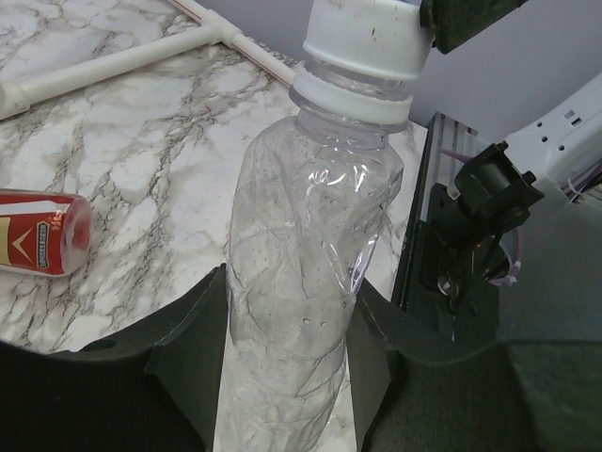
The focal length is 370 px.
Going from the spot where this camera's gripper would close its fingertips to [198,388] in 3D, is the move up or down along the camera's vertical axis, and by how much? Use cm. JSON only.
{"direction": "down", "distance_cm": 2.3}

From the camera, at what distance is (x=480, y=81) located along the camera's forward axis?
2.139 feet

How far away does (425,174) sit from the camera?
59.4cm

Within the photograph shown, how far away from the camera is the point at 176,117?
0.496 m

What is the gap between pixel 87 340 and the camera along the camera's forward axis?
312mm

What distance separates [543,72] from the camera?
0.609 m

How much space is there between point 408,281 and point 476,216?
0.367 ft

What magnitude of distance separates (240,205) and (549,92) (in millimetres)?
713

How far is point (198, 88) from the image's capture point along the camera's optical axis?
1.783 feet

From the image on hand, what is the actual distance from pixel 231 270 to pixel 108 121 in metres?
0.422

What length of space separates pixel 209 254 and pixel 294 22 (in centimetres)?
49.6

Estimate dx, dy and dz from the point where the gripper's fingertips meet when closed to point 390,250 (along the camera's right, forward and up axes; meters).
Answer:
(0.120, 0.333, -0.007)

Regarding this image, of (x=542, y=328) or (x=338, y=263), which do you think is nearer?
(x=338, y=263)

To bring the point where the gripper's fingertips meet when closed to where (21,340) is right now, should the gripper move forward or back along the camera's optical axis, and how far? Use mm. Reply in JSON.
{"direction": "forward", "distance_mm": 147}

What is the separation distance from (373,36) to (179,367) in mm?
83

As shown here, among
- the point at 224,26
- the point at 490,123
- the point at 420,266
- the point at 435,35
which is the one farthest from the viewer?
the point at 490,123

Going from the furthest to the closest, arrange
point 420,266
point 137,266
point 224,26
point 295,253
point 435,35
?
point 224,26 > point 420,266 > point 137,266 > point 295,253 > point 435,35

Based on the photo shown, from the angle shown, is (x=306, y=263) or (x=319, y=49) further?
(x=306, y=263)

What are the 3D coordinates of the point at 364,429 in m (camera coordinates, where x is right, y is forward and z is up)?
(0.016, 0.097, -0.053)

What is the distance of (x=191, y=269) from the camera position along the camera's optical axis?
378 millimetres

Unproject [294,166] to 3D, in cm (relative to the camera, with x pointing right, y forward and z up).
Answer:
(-0.3, 10.1, 1.7)

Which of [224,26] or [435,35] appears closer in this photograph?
[435,35]

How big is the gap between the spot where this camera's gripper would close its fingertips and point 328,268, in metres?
0.044

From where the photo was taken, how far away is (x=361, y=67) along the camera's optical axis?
0.261ft

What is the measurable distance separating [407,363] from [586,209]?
0.822m

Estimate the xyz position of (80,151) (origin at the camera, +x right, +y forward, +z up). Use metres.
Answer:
(-0.255, 0.416, 0.090)

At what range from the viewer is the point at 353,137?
0.306 ft
